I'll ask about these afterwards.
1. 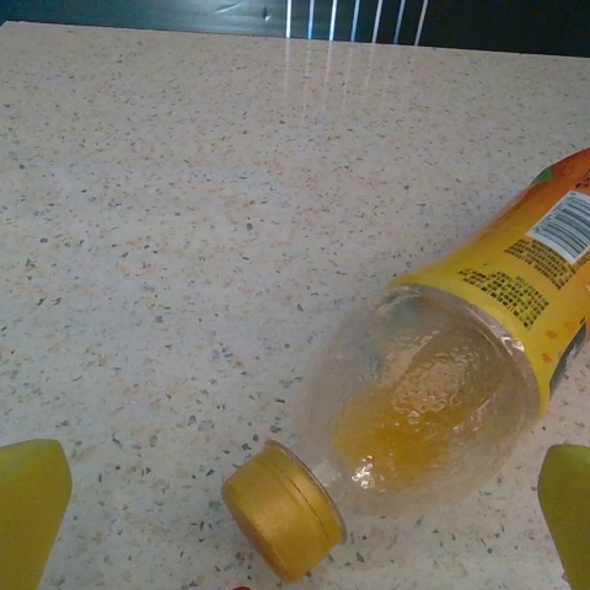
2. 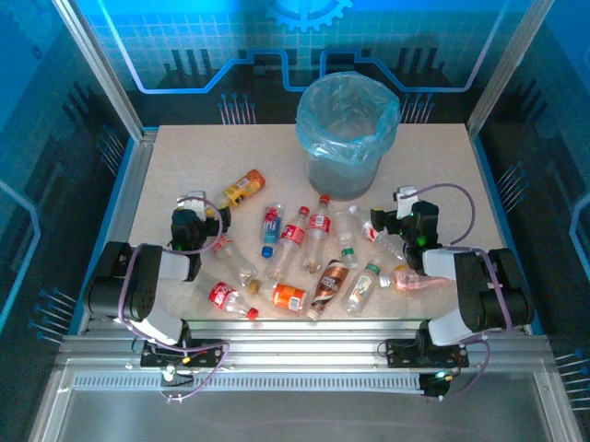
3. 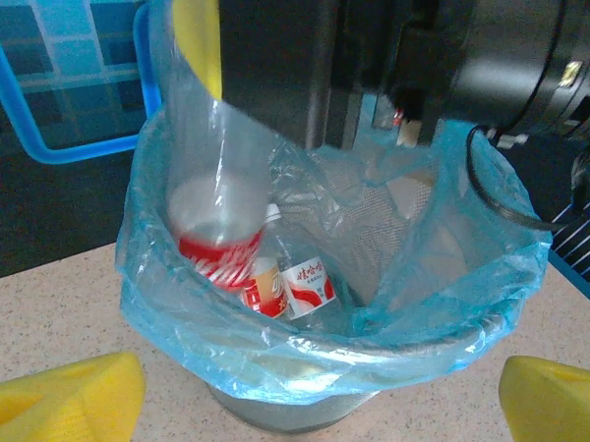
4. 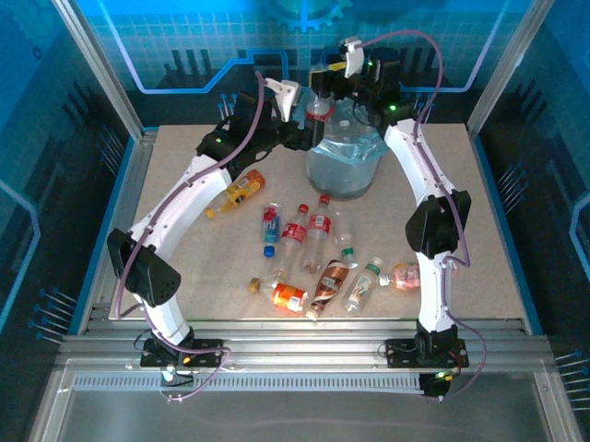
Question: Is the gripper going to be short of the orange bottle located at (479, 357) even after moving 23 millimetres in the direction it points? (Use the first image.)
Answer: Yes.

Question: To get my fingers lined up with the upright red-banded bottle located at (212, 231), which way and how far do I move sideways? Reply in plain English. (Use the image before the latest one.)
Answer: The off-center distance of the upright red-banded bottle located at (212, 231) from the gripper centerline is 58 millimetres to the left.

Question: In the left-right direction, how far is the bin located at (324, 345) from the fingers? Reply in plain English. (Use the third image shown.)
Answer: Centering the tool tip on the bin located at (324, 345) calls for a sideways translation of 2 millimetres to the right.

